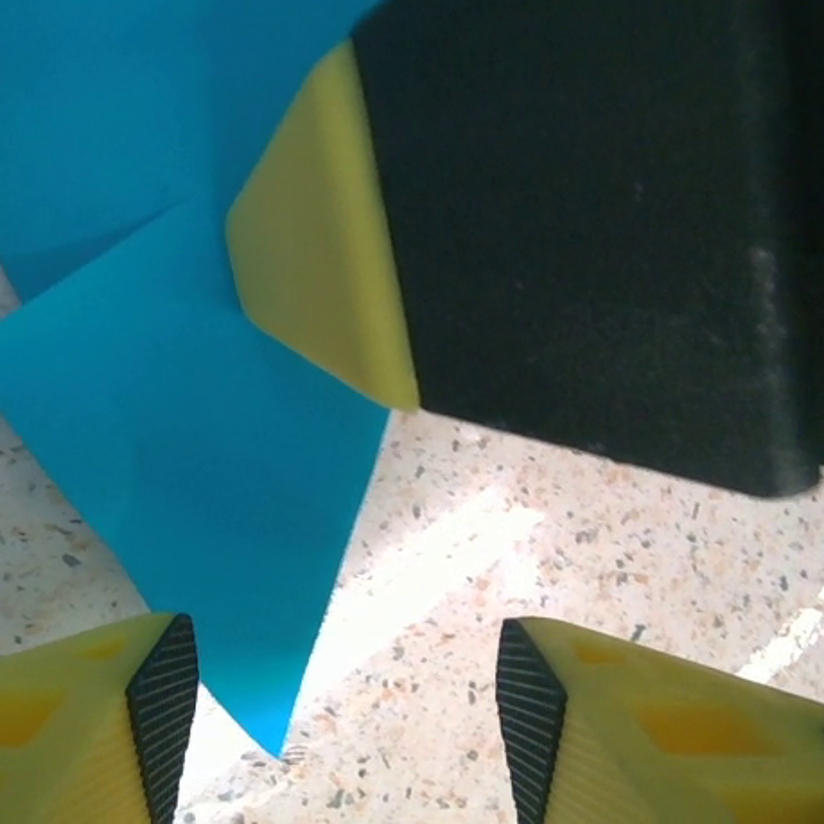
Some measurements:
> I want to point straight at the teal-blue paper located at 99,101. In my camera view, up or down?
Up, in its own frame.
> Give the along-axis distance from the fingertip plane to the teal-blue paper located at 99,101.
It's 6.9cm.
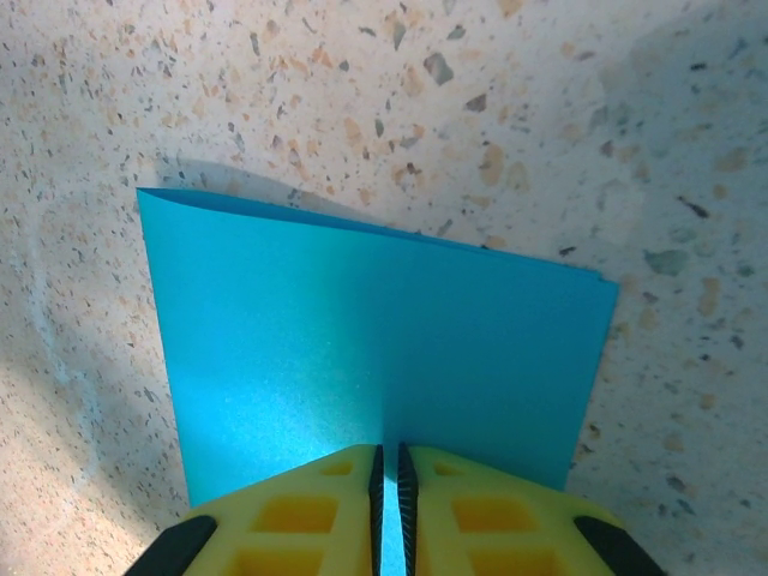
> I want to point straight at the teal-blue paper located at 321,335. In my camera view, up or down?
Up, in its own frame.
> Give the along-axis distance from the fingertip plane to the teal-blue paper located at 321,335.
It's 0.9cm.
